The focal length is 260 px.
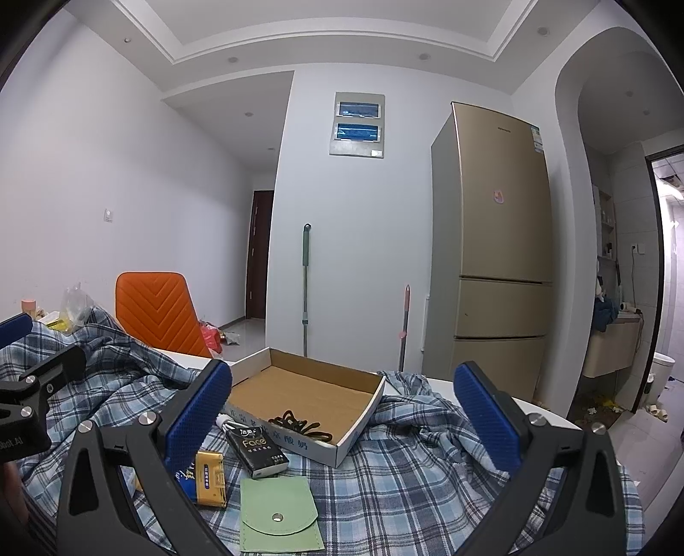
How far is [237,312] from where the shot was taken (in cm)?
394.5

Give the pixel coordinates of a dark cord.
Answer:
(304, 426)

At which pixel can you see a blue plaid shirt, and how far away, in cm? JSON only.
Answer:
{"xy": [402, 466], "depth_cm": 25.3}

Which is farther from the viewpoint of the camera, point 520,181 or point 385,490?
point 520,181

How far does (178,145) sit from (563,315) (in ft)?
11.170

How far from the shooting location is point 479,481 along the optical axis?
0.197 meters

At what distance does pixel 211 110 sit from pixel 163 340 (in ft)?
7.560

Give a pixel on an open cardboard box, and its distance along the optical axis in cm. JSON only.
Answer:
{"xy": [308, 394], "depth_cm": 41.2}

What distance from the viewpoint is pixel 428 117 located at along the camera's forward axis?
1416 mm

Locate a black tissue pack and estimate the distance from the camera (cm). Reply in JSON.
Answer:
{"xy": [257, 447], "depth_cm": 23.5}

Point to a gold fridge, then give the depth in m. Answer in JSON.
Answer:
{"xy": [496, 265], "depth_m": 0.958}

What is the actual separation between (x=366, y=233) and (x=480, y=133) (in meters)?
0.839

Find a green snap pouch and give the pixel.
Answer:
(278, 513)

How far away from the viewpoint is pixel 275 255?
1.512 meters

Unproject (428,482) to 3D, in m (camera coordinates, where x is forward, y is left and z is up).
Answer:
(0.218, -0.097, -0.217)

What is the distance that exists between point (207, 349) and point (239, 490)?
950mm

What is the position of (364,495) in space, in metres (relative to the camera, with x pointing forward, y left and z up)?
(0.201, -0.024, -0.211)

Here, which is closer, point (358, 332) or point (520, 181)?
point (520, 181)

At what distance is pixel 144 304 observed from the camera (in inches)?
31.68

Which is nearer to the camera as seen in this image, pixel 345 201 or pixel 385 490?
pixel 385 490

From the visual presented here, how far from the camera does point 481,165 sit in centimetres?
93.2

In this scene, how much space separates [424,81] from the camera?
54.96 inches

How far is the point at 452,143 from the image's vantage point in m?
1.018
